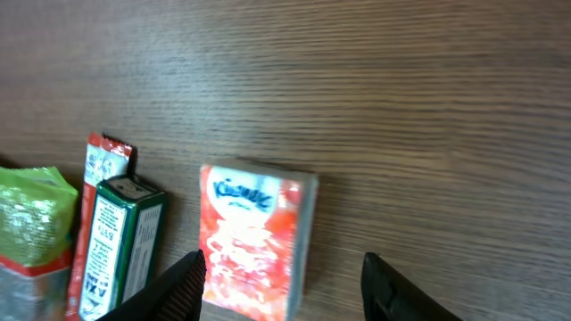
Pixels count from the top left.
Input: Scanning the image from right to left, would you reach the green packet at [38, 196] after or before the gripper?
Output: after
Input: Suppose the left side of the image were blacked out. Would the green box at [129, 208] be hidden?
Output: yes
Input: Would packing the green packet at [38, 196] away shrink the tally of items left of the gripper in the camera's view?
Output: yes
